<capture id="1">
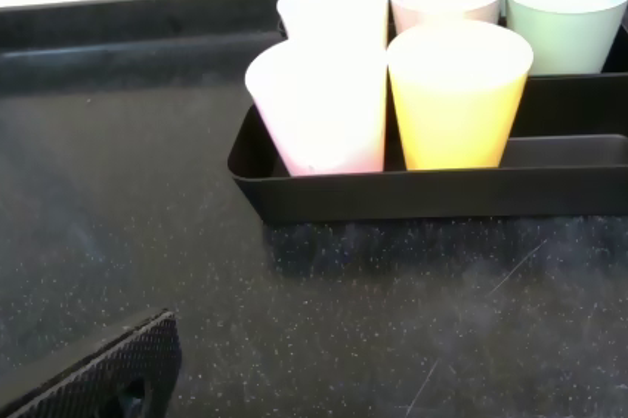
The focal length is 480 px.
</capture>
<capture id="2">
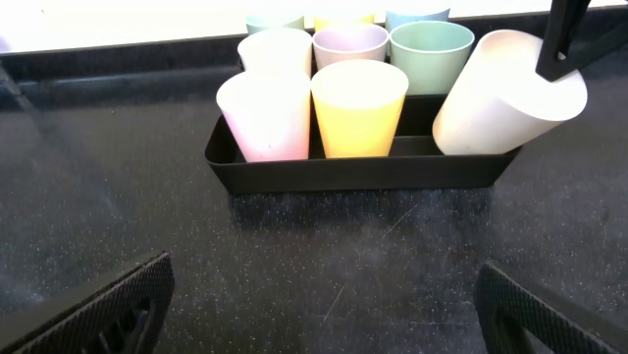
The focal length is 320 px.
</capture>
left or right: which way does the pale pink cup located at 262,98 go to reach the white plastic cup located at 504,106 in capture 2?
Right
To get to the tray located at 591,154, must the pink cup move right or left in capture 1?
Right
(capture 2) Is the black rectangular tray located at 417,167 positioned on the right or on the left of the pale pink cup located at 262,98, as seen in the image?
Right
